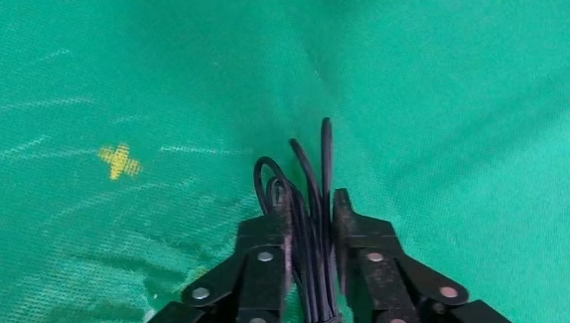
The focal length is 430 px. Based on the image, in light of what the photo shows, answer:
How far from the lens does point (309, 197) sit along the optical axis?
17.0 cm

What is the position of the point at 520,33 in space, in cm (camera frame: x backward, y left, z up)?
(-25.1, -13.4, 7.2)

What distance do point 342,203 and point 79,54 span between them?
0.402 feet

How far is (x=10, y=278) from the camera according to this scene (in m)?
0.150

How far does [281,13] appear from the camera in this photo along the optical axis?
20.9cm

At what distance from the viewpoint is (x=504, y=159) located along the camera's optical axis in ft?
0.737

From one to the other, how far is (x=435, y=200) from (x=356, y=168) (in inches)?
1.68

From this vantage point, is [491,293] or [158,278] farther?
[491,293]

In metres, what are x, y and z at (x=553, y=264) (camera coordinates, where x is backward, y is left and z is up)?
(-0.217, -0.138, -0.053)

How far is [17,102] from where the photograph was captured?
167mm

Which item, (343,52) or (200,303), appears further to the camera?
(343,52)

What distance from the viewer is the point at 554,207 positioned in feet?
0.745

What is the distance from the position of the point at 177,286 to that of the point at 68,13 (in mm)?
120

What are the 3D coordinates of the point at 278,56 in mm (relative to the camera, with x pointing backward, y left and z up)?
(-203, 3, 48)

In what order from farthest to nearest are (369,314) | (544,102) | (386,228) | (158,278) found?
1. (544,102)
2. (158,278)
3. (386,228)
4. (369,314)

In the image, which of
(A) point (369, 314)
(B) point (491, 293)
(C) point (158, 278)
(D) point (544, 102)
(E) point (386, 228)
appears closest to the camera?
(A) point (369, 314)

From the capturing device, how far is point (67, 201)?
6.41 inches

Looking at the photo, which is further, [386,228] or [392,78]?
[392,78]

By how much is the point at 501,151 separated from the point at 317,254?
0.129 meters

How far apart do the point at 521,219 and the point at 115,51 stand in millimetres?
208

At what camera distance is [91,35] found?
18.3 cm

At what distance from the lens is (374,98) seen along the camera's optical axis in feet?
0.693

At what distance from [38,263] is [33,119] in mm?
55
